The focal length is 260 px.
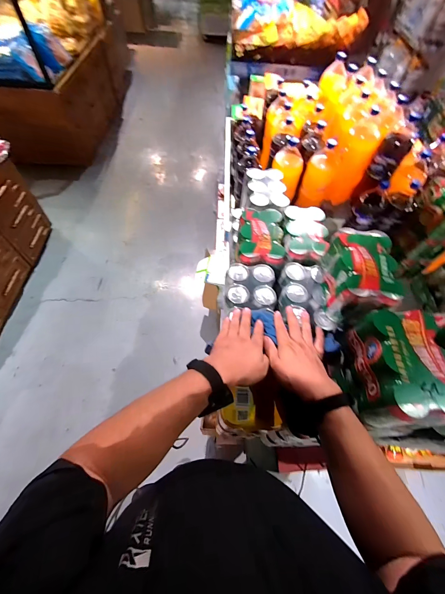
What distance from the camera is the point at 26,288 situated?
2.058 metres

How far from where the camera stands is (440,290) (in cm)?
102.0

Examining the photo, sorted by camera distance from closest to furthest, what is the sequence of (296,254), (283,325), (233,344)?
1. (233,344)
2. (283,325)
3. (296,254)

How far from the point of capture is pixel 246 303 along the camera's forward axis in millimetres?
661

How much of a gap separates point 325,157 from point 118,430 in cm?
108.4

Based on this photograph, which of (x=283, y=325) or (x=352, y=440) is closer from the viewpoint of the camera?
(x=352, y=440)

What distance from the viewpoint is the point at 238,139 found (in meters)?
1.245

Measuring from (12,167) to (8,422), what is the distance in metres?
1.705

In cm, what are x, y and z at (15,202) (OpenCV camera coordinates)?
(-154.4, -70.1, 197.0)

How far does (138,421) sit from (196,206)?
260.0 cm

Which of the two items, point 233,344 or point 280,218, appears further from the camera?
point 280,218

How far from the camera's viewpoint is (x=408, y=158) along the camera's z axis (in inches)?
42.32

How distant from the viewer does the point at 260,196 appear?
0.846m

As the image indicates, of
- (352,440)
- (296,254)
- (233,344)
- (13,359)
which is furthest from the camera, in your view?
(13,359)

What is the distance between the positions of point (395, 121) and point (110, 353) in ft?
6.161

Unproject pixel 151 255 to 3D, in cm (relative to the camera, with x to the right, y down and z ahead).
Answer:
(-62.2, -36.3, 231.4)

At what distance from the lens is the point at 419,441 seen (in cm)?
55.2

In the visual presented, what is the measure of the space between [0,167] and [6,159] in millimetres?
72

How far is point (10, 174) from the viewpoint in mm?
1859

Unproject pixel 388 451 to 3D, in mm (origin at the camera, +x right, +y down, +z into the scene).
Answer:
(768, 714, 1224)

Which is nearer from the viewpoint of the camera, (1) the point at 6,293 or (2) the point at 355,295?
(2) the point at 355,295

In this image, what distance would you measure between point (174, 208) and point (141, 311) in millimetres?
1275

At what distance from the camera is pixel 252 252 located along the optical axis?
0.714m
